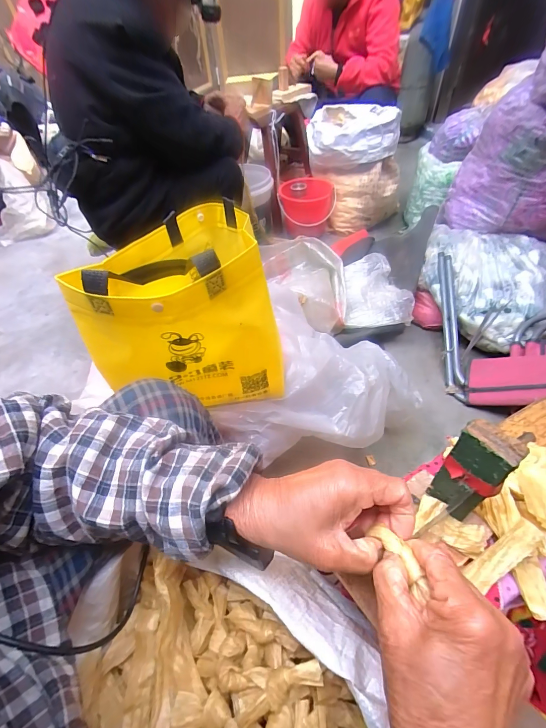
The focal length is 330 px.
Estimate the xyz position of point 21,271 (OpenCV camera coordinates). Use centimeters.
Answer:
(-105.9, -39.1, 139.4)

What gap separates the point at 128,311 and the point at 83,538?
201 millimetres

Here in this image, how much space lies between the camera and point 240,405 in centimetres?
49.9

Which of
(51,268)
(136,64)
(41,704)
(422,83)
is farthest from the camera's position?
(422,83)

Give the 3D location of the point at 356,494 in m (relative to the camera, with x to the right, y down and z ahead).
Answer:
(0.058, 0.090, 0.230)

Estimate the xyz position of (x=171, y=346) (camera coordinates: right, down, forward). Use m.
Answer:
(-0.113, -0.020, 0.367)

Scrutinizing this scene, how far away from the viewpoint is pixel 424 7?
1844 millimetres

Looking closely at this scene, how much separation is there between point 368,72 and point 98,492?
5.850 ft

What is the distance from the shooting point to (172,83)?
2.528 ft

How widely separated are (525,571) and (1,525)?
0.43 meters

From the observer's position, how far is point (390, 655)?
0.19 meters

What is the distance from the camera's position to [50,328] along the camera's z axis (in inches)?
44.96

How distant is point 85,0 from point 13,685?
1.16m

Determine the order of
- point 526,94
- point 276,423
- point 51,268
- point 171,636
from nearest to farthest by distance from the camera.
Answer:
point 171,636 < point 276,423 < point 526,94 < point 51,268

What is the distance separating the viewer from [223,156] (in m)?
0.91

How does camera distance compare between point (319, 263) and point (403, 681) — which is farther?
point (319, 263)

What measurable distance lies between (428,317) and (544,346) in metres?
0.29

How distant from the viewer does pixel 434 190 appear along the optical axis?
127.0 centimetres

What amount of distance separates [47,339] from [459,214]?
141.3cm

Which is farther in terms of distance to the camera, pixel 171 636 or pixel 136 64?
pixel 136 64

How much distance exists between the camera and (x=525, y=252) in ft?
3.04

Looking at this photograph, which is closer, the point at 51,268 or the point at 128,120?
the point at 128,120

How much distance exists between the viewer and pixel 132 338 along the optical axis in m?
0.35
